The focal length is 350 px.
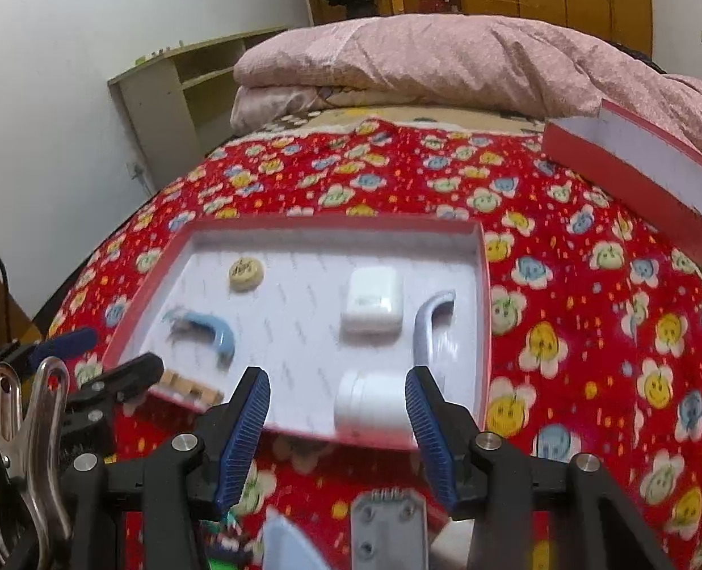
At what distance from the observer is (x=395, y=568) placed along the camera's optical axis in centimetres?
14.2

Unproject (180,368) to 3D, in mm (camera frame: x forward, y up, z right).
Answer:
(251, -67, -136)

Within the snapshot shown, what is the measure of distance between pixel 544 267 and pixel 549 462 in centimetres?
23.3

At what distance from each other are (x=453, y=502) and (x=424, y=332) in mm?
161

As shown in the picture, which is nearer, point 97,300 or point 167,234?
point 97,300

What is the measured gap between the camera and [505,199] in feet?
1.132

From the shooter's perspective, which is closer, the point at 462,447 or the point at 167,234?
the point at 462,447

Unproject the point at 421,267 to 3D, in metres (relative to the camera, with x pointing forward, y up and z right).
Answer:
(0.278, 0.014, 0.057)

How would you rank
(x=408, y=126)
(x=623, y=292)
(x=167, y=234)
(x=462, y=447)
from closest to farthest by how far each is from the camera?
(x=462, y=447), (x=623, y=292), (x=167, y=234), (x=408, y=126)

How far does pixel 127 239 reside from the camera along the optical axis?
1.297 ft

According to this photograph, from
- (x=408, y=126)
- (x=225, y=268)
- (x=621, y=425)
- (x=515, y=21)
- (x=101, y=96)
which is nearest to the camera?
(x=621, y=425)

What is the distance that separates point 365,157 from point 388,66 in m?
0.375

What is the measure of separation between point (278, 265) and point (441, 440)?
24.9cm

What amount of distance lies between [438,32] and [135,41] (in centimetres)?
141.8

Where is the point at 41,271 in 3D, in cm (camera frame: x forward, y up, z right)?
(96.1, 5.2, -120.3)

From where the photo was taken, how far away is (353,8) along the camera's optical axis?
2341mm

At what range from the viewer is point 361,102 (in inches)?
28.36

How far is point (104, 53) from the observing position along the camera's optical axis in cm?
98.2

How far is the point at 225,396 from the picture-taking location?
23.0cm

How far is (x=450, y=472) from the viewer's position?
0.069 metres

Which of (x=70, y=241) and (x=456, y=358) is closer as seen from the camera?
(x=456, y=358)

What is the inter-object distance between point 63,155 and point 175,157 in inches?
20.74

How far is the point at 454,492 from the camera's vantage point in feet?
0.210
